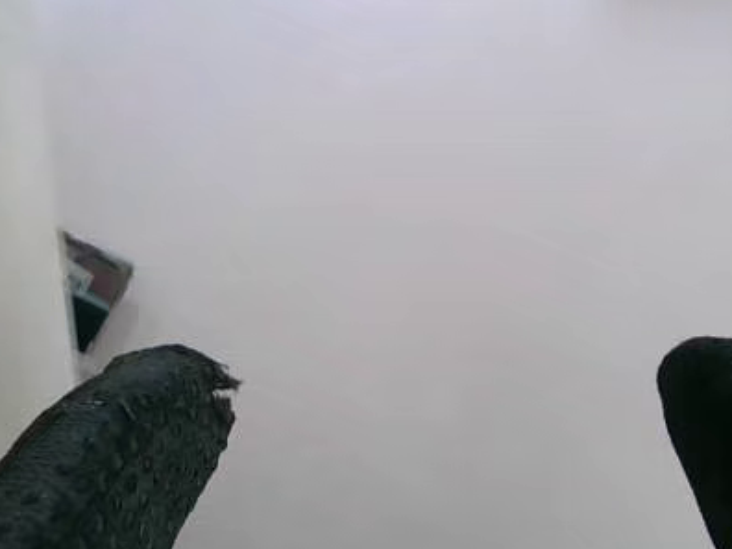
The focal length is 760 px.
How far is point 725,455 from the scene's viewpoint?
0.09m

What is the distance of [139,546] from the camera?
0.239 ft

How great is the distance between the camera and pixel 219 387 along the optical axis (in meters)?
0.10

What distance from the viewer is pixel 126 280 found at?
1.04m

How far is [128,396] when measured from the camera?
79 millimetres

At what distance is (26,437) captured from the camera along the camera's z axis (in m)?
0.07

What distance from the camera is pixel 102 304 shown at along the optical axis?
3.393ft

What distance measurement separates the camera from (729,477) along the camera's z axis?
0.281 feet
